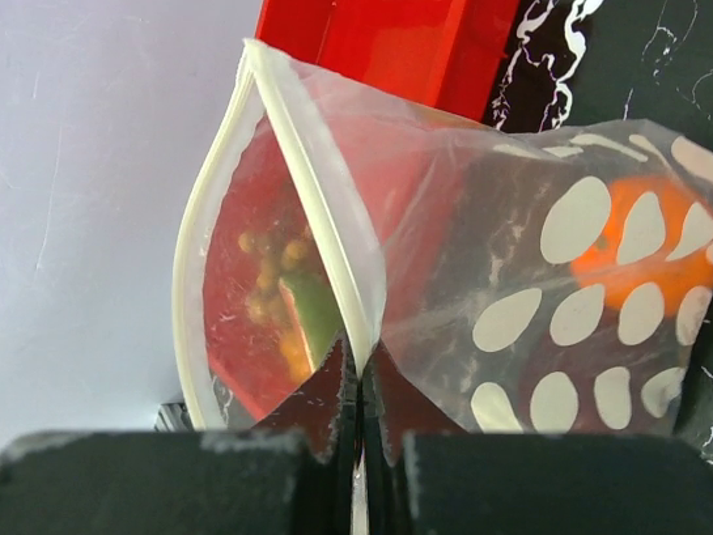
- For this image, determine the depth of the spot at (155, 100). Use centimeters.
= 63.3
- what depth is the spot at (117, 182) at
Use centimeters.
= 65.1
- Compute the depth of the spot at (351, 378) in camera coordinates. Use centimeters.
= 10.6
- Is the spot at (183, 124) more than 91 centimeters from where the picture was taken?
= no
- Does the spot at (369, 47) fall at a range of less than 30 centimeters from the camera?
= no
